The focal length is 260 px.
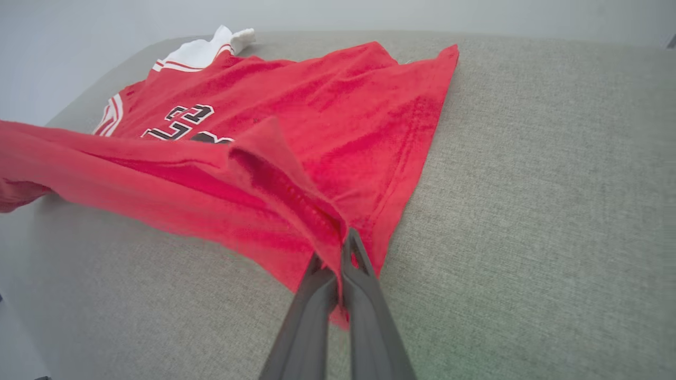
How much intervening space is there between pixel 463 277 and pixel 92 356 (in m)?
0.258

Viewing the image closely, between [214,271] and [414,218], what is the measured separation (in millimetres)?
140

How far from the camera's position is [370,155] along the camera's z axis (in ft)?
0.598

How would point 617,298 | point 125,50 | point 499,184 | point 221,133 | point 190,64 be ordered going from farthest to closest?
point 125,50, point 190,64, point 221,133, point 499,184, point 617,298

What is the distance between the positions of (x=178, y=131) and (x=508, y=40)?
13.58 inches

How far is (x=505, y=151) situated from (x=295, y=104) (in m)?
0.171

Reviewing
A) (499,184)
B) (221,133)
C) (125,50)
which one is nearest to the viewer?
(499,184)

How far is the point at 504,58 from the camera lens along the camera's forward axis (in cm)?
23.6

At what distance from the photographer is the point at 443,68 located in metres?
0.207

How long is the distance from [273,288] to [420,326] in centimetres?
8.8

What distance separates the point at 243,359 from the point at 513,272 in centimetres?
15.8

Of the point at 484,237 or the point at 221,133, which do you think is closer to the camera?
the point at 484,237

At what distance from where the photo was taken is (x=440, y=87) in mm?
194

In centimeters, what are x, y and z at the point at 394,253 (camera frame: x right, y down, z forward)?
(3.5, 3.8, 15.3)

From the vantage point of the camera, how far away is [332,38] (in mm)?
334

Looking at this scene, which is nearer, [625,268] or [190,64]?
[625,268]

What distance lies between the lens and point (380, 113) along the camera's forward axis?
7.57 inches

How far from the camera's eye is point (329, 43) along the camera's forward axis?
32.3cm

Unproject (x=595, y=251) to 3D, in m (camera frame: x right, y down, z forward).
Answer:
(0.138, 0.033, 0.131)

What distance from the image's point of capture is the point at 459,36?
27.1 centimetres

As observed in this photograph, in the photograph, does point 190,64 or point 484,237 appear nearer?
point 484,237

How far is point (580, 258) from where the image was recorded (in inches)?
5.17

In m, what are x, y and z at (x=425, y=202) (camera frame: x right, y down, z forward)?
(0.057, 0.008, 0.165)
